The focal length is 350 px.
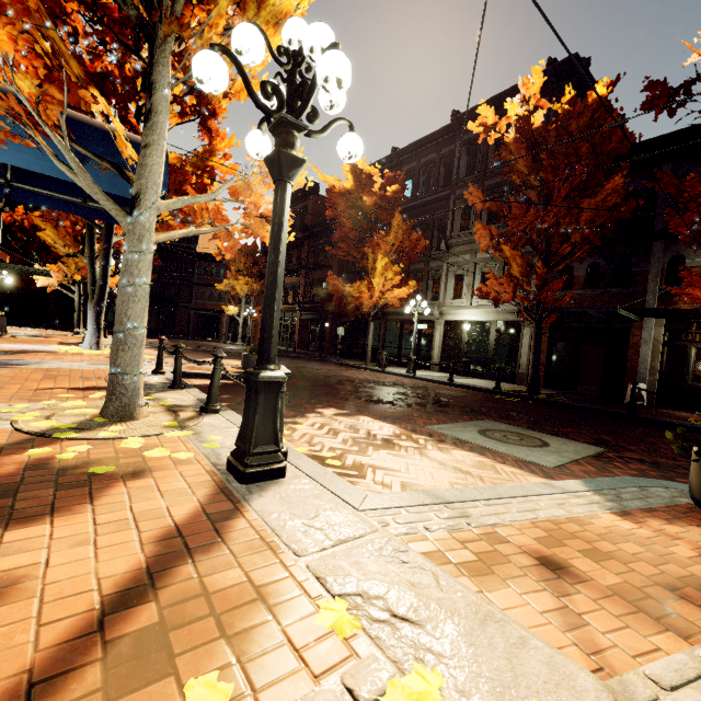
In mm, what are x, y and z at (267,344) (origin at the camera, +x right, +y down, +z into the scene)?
(-669, -49, 2836)

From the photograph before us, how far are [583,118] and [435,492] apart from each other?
12460 mm

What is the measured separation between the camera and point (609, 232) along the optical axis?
11164mm

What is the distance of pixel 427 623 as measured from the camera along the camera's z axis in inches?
59.1

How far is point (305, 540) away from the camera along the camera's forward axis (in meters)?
2.03

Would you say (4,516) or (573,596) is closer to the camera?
(573,596)

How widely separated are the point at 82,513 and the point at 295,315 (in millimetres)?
31203

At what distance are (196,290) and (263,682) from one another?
4344 cm

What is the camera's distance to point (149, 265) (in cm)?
423

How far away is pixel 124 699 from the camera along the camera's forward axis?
1.11 meters

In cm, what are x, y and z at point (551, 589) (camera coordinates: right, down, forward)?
(106, 127, 185)

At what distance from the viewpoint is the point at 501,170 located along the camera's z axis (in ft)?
58.2

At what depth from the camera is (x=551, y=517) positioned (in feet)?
8.70

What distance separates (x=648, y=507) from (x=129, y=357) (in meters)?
5.49

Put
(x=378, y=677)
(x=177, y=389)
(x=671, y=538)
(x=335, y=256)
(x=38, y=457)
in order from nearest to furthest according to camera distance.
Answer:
(x=378, y=677)
(x=671, y=538)
(x=38, y=457)
(x=177, y=389)
(x=335, y=256)

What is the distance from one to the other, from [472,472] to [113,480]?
3413mm

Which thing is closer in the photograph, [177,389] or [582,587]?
[582,587]

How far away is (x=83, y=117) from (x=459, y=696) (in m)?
7.31

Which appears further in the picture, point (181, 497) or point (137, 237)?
point (137, 237)

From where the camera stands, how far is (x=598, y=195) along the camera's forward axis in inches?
401

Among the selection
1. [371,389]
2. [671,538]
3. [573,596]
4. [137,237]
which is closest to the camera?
[573,596]

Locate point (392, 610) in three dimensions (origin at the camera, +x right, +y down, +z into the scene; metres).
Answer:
(0.19, 1.15, 1.55)

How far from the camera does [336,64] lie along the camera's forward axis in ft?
7.41
